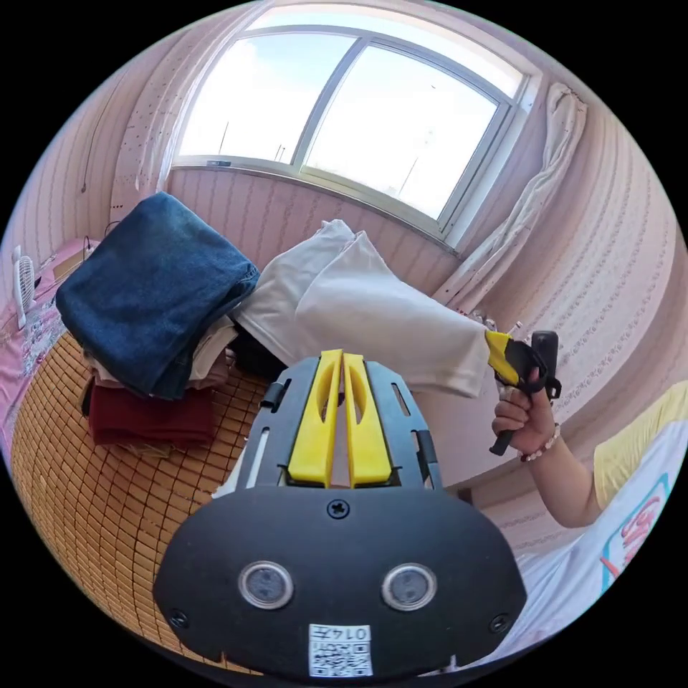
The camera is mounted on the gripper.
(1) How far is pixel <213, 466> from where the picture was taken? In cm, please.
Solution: Somewhere near 26.3 cm.
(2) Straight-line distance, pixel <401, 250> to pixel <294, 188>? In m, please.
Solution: About 0.607 m, straight-line.
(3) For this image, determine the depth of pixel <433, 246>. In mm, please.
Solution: 901 mm.
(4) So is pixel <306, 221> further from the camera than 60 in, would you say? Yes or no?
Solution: no
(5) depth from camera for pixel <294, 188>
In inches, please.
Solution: Roughly 29.1 in from the viewpoint.
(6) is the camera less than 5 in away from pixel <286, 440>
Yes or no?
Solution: yes
